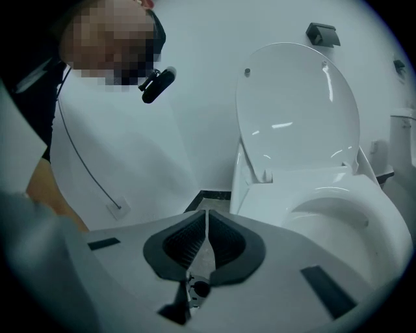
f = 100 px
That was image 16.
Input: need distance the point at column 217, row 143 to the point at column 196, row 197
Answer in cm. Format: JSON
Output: {"answer_cm": 51.2}
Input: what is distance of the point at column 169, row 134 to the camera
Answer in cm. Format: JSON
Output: {"answer_cm": 66.5}
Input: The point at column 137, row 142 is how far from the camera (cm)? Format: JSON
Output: {"answer_cm": 47.6}
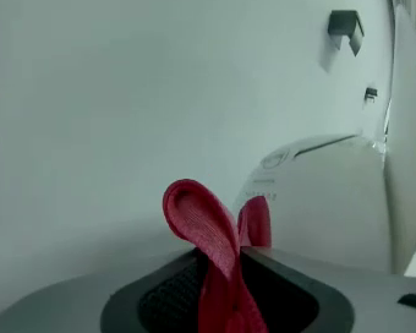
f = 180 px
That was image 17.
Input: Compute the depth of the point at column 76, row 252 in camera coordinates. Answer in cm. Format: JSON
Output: {"answer_cm": 29.1}
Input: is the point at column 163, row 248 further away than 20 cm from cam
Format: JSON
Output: {"answer": true}
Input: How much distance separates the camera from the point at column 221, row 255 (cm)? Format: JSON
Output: {"answer_cm": 9.5}
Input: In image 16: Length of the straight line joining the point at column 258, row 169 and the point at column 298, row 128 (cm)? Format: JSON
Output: {"answer_cm": 17.2}
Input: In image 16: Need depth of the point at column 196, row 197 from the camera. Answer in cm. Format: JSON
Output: {"answer_cm": 85.7}
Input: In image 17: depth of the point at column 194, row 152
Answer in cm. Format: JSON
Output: {"answer_cm": 38.2}
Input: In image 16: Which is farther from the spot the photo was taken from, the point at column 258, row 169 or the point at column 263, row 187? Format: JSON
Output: {"answer": "point at column 258, row 169"}
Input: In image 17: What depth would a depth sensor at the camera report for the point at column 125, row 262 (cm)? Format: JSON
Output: {"answer_cm": 37.5}
